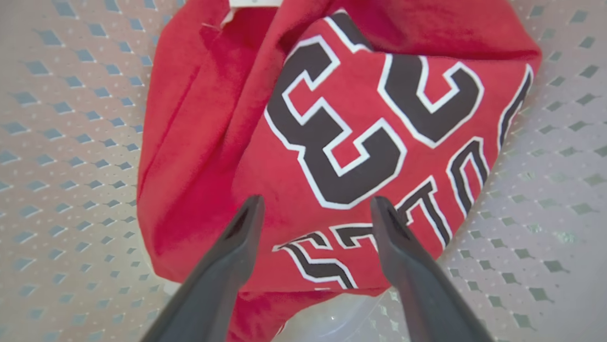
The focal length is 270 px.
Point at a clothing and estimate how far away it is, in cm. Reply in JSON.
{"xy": [336, 102], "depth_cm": 11.2}
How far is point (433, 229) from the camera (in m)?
0.134
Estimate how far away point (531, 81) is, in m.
0.118
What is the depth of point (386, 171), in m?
0.115
